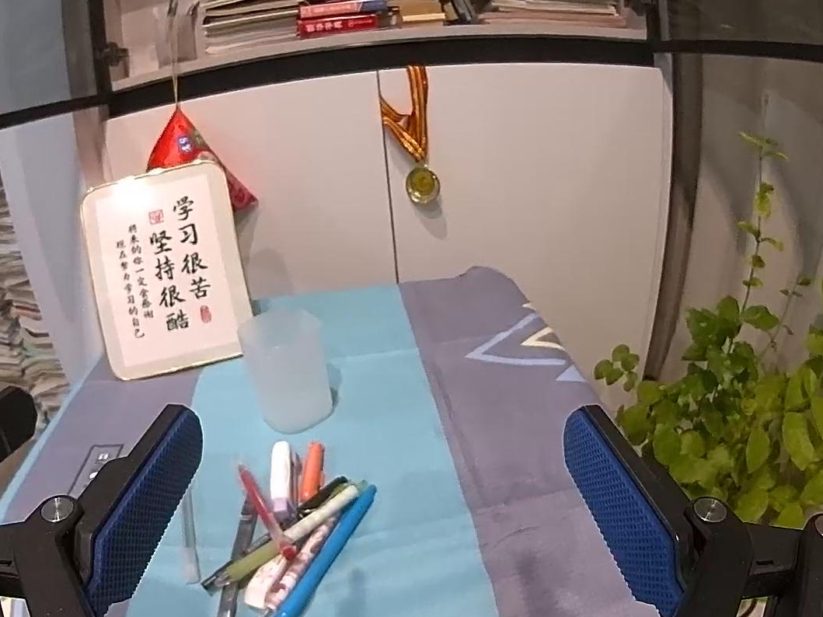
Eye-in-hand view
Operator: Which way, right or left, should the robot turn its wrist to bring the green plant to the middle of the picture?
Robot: right
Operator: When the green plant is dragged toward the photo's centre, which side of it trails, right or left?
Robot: right
